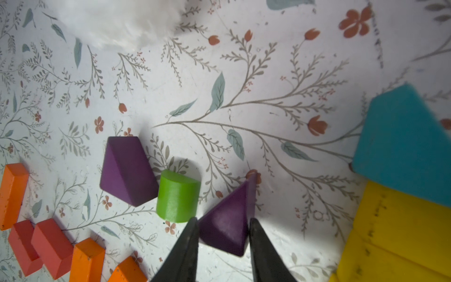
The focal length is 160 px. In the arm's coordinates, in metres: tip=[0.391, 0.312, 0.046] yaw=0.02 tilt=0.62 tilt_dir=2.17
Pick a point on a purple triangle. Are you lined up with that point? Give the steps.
Purple triangle: at (226, 214)
Where the gripper would land if lowered straight down: (224, 228)
Error right in the image: about 0.000 m
Error up in the image: about 0.007 m
Image right, in the arm's axes = (cos(yaw), sin(yaw)) = (cos(0.02), sin(0.02)) = (1.000, 0.020)
Image up, in the arm's axes = (-sin(yaw), cos(yaw)) = (-0.020, 1.000)
Move = error right * image right + error up * image up = 0.000 * (1.000, 0.020) + 0.007 * (-0.020, 1.000) = (0.000, 0.007) m
New position = tip + move = (0.391, 0.312) + (0.000, 0.007) = (0.391, 0.319) m
Distance to move = sqrt(0.000^2 + 0.007^2) = 0.007 m
Lined up (within 0.02 m)? 0.007 < 0.02, so yes
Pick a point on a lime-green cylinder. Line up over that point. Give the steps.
Lime-green cylinder: at (177, 195)
Where the gripper would land if lowered straight down: (224, 228)
Error right in the image: about -0.043 m
Error up in the image: about 0.011 m
Image right, in the arm's axes = (cos(yaw), sin(yaw)) = (cos(0.02), sin(0.02)) = (1.000, 0.020)
Image up, in the arm's axes = (-sin(yaw), cos(yaw)) = (-0.020, 1.000)
Move = error right * image right + error up * image up = -0.043 * (1.000, 0.020) + 0.011 * (-0.020, 1.000) = (-0.043, 0.010) m
New position = tip + move = (0.391, 0.312) + (-0.043, 0.010) = (0.348, 0.322) m
Distance to move = sqrt((-0.043)^2 + 0.010^2) = 0.044 m
Lined up before the move (within 0.02 m)? 0.044 >= 0.02, so no
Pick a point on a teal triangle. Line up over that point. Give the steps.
Teal triangle: at (403, 144)
Where the gripper would land if lowered straight down: (224, 228)
Error right in the image: about 0.080 m
Error up in the image: about 0.046 m
Image right, in the arm's axes = (cos(yaw), sin(yaw)) = (cos(0.02), sin(0.02)) = (1.000, 0.020)
Image up, in the arm's axes = (-sin(yaw), cos(yaw)) = (-0.020, 1.000)
Move = error right * image right + error up * image up = 0.080 * (1.000, 0.020) + 0.046 * (-0.020, 1.000) = (0.079, 0.048) m
New position = tip + move = (0.391, 0.312) + (0.079, 0.048) = (0.470, 0.360) m
Distance to move = sqrt(0.079^2 + 0.048^2) = 0.092 m
Lined up before the move (within 0.02 m)? 0.092 >= 0.02, so no
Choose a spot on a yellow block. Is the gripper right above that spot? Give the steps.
Yellow block: at (395, 232)
Where the gripper would land if lowered straight down: (224, 228)
Error right in the image: about 0.084 m
Error up in the image: about 0.007 m, after correcting for the viewing angle (in raw pixels, the point is below the landing spot)
Image right, in the arm's axes = (cos(yaw), sin(yaw)) = (cos(0.02), sin(0.02)) = (1.000, 0.020)
Image up, in the arm's axes = (-sin(yaw), cos(yaw)) = (-0.020, 1.000)
Move = error right * image right + error up * image up = 0.084 * (1.000, 0.020) + 0.007 * (-0.020, 1.000) = (0.084, 0.009) m
New position = tip + move = (0.391, 0.312) + (0.084, 0.009) = (0.475, 0.321) m
Distance to move = sqrt(0.084^2 + 0.009^2) = 0.084 m
Lined up (within 0.02 m)? 0.084 >= 0.02, so no
